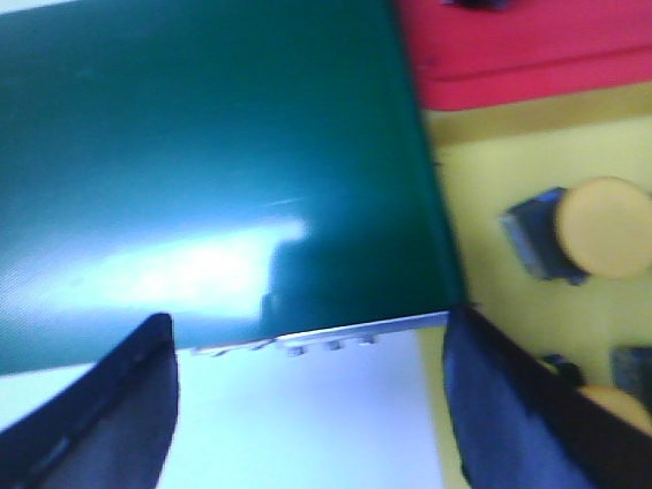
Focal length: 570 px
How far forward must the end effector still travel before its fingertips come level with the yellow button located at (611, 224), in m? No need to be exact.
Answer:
I'd say 0.10 m.
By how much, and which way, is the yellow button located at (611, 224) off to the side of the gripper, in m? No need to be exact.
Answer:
I'd say 0.11 m to the right.
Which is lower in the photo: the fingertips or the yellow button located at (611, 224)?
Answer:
In the photo, the fingertips appear lower than the yellow button located at (611, 224).
